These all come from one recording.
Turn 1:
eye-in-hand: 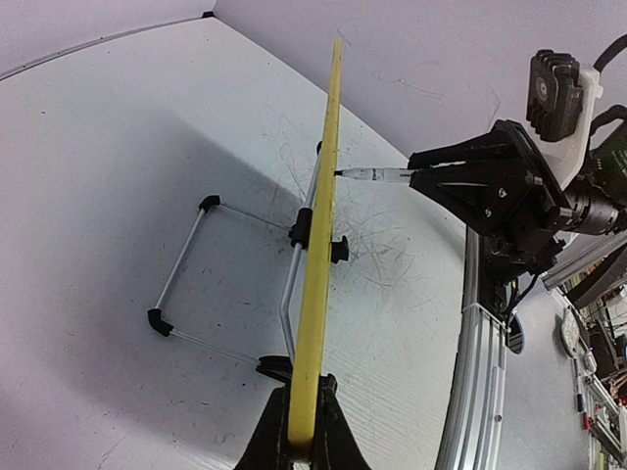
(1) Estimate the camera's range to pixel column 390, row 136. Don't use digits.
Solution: six hundred eighty millimetres
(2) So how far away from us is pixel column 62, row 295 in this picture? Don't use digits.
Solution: two hundred nineteen millimetres
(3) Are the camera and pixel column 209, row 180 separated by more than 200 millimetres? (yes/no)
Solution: yes
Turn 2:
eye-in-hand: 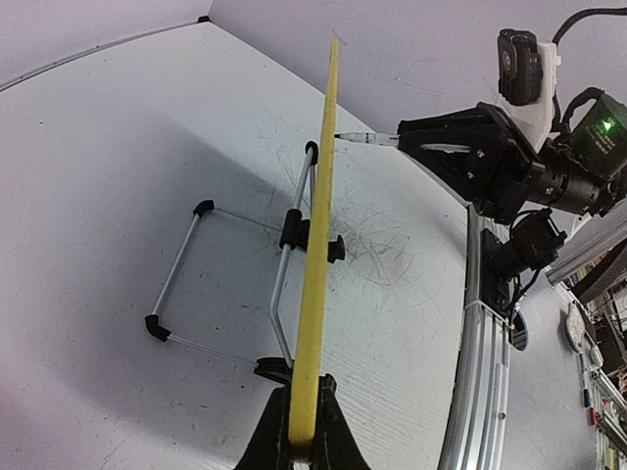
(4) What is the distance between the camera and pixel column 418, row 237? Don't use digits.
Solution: five hundred seven millimetres
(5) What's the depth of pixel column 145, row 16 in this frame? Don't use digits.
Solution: four hundred ninety-two millimetres
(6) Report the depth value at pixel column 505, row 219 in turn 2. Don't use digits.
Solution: two hundred thirty-five millimetres
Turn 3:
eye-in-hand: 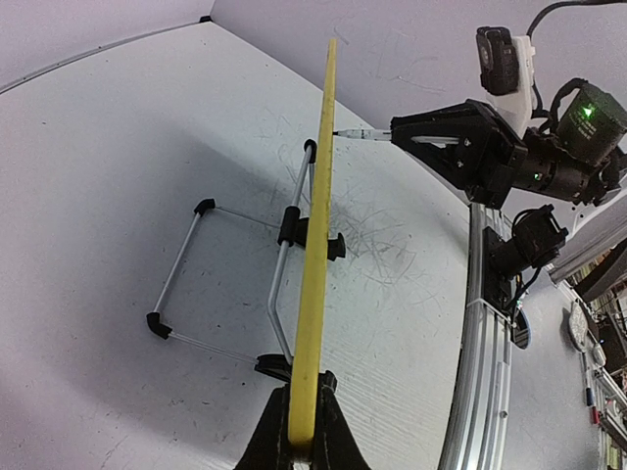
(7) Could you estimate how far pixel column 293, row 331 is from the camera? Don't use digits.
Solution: three hundred fifteen millimetres
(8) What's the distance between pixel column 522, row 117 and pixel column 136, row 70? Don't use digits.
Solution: five hundred three millimetres
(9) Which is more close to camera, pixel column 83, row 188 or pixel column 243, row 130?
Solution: pixel column 83, row 188
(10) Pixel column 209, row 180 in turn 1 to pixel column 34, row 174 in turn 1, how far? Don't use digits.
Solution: one hundred ninety-six millimetres
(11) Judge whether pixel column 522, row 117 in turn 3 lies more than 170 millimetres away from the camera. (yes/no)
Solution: yes
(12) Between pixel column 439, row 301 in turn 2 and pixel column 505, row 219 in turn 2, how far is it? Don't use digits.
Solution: two hundred forty millimetres
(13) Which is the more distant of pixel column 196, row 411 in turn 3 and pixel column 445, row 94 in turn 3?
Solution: pixel column 445, row 94 in turn 3
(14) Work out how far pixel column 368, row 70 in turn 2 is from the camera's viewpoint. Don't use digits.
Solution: six hundred fourteen millimetres
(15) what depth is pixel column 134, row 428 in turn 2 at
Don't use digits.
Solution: one hundred ninety-eight millimetres
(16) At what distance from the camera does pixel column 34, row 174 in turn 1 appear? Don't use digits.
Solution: two hundred fifty-five millimetres
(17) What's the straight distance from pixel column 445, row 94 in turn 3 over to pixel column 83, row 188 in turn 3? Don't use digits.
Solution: six hundred twenty-three millimetres
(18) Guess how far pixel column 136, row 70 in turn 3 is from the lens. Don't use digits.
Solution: four hundred twenty-seven millimetres
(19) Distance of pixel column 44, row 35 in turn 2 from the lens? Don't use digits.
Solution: three hundred twenty-seven millimetres
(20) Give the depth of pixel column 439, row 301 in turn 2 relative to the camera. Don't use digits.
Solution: four hundred forty-five millimetres
